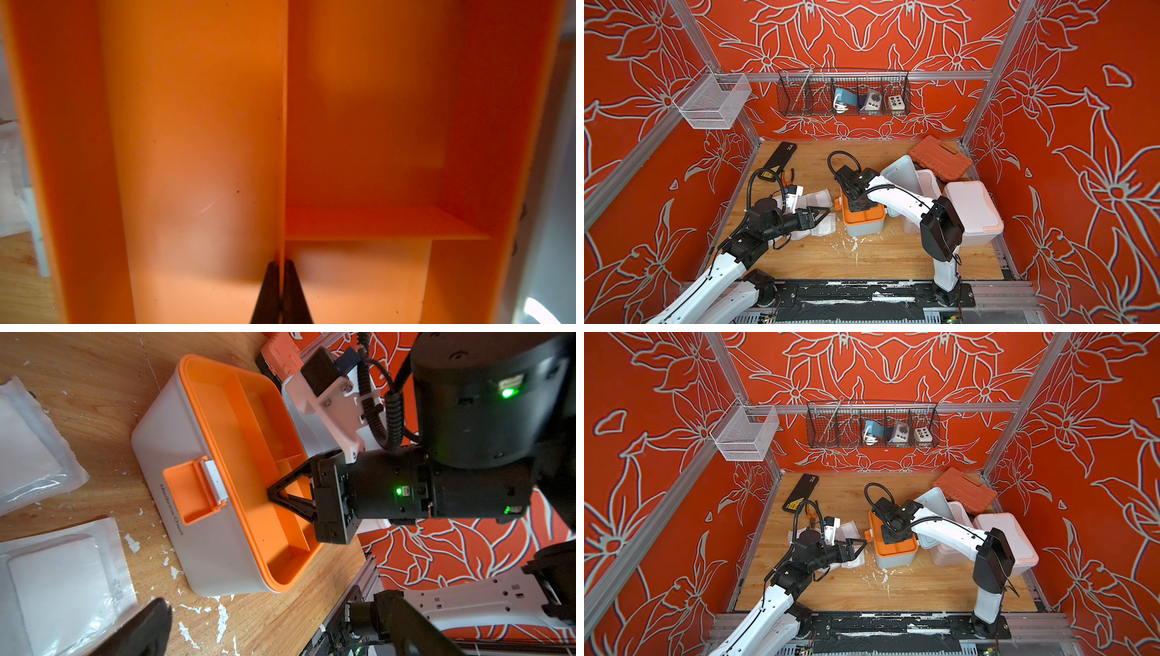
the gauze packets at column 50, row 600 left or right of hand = Left
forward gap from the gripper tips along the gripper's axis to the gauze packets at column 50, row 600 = 52 mm
